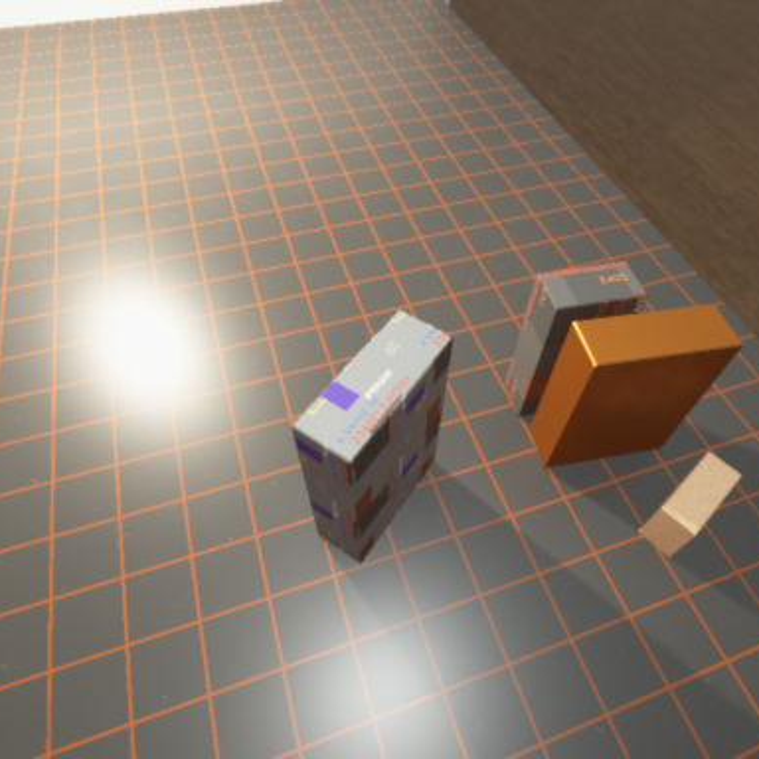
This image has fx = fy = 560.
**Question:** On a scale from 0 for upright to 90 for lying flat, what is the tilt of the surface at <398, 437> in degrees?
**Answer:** 0

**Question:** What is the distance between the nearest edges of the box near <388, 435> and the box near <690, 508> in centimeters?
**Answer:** 13

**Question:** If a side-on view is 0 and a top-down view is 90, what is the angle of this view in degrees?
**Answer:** 54

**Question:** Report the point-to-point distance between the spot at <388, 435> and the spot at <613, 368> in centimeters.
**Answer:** 12

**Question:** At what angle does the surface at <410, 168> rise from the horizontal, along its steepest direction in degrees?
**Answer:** 0

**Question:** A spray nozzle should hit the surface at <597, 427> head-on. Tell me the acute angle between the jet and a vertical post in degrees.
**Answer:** 90

